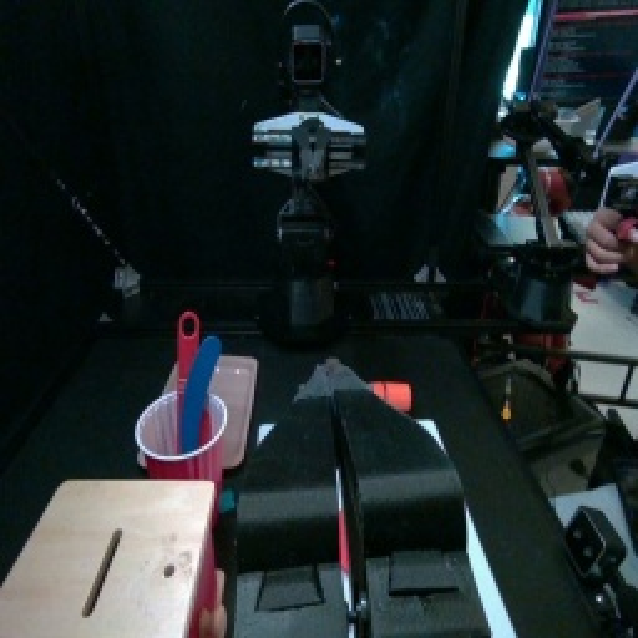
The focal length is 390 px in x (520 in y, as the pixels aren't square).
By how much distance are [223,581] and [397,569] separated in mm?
32

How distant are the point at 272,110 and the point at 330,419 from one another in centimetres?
72.1

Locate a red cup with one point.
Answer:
(180,437)

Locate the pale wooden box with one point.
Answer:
(113, 561)

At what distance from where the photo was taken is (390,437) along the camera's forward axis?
0.092 m

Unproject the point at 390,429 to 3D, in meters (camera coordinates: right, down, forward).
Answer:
(0.017, 0.020, 0.095)

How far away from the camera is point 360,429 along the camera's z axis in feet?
0.318

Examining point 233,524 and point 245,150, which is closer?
point 233,524

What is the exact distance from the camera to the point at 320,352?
0.638 m

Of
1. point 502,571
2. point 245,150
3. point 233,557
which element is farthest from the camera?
point 245,150

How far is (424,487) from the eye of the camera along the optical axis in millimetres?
75

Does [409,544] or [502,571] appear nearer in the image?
[409,544]

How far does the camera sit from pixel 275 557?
0.234ft

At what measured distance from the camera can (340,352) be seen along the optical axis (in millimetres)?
637

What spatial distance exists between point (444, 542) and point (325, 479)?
0.024 metres

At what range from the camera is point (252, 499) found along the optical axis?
7.5 cm

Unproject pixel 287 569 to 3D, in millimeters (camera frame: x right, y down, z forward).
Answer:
(-6, 34, 71)

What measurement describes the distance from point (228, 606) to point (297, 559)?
0.014 meters

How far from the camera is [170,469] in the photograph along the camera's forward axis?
378 millimetres
